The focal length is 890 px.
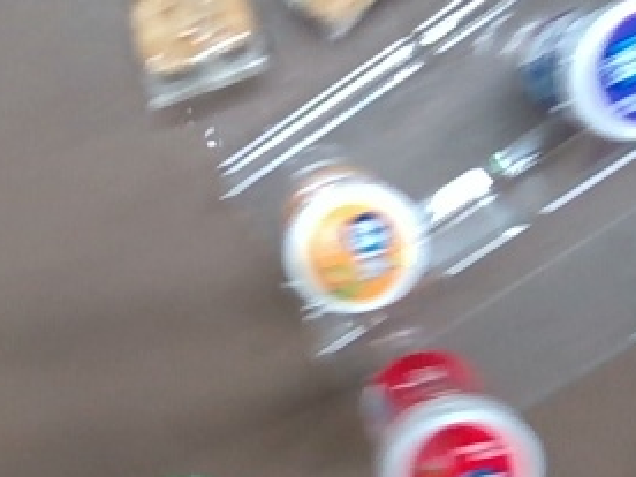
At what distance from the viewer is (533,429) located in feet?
1.899

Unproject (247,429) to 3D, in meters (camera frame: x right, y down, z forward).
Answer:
(-0.046, 0.124, 0.564)

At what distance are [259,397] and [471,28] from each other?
0.253 meters

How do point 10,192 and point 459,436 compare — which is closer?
point 459,436

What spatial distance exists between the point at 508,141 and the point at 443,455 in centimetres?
26.0

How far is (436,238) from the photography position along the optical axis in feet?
1.803

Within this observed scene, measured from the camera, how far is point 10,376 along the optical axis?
547 mm

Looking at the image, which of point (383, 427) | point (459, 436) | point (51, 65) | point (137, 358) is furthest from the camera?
point (137, 358)

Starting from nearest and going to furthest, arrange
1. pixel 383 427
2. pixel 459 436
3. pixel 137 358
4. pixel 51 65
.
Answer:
pixel 459 436
pixel 383 427
pixel 51 65
pixel 137 358

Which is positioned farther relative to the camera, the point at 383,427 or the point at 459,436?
the point at 383,427

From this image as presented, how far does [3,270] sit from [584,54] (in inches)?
13.86

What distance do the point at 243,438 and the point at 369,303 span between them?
221 millimetres

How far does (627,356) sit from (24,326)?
381 millimetres

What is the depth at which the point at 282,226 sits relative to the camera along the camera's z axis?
543 millimetres

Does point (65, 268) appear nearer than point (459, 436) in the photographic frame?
No

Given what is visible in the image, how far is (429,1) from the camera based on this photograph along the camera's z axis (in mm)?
525

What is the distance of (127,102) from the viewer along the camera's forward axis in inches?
20.65

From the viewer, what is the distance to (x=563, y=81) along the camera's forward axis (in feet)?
1.276

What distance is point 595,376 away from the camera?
575mm

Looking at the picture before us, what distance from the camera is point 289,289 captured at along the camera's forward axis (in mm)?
550

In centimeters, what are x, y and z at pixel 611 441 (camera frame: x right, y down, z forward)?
(19.0, 13.3, 58.4)

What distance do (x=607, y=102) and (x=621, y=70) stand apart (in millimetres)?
13

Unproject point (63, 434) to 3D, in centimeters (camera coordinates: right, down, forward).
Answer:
(-16.6, 12.7, 55.6)
